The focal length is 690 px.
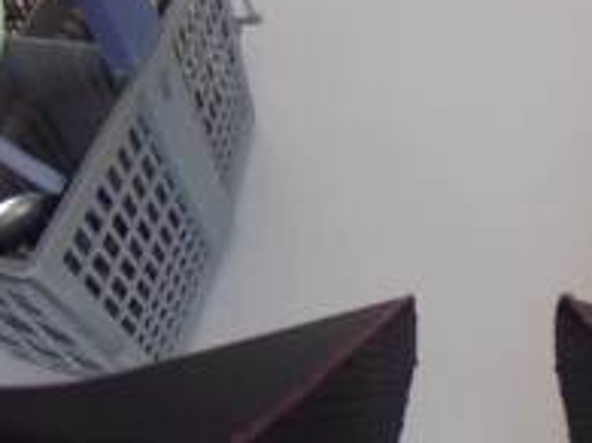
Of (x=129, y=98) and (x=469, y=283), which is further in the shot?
(x=469, y=283)

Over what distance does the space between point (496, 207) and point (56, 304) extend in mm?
185

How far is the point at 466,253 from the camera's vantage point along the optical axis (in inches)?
11.03

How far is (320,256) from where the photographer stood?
0.29 meters

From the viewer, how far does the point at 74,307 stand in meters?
0.20

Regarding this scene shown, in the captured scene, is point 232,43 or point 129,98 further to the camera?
point 232,43

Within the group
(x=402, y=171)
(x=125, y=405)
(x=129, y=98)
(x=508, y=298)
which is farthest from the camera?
(x=402, y=171)

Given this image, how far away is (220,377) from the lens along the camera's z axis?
0.07 metres

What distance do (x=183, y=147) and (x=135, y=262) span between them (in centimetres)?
4.4

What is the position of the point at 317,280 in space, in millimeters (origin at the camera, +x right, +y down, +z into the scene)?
(8, 24, 285)

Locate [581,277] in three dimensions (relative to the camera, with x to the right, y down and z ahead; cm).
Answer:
(11.5, 2.5, 26.6)

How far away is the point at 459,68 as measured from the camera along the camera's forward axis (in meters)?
0.33

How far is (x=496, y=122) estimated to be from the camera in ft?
1.02

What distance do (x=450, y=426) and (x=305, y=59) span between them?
19.5 cm

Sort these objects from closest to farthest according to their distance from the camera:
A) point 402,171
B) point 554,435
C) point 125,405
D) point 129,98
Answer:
point 125,405 < point 129,98 < point 554,435 < point 402,171

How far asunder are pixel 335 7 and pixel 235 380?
32.4cm

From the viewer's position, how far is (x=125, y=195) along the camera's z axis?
22.0 cm

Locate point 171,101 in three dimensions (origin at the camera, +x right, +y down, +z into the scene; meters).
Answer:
(-0.043, -0.039, 0.231)

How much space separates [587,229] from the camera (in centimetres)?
27.6

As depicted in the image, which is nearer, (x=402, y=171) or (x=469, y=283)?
(x=469, y=283)

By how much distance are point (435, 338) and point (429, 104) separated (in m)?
0.12

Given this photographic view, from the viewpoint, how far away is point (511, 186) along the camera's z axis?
292 millimetres

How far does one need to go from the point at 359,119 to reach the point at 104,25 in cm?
15.5
